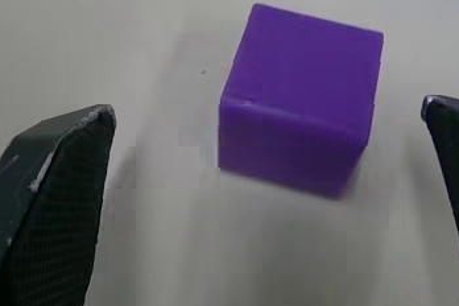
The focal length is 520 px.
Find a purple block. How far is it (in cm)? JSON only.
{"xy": [301, 99], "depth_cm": 9.8}
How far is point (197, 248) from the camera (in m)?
0.11
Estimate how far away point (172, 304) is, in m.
0.10
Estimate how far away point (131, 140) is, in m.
0.12
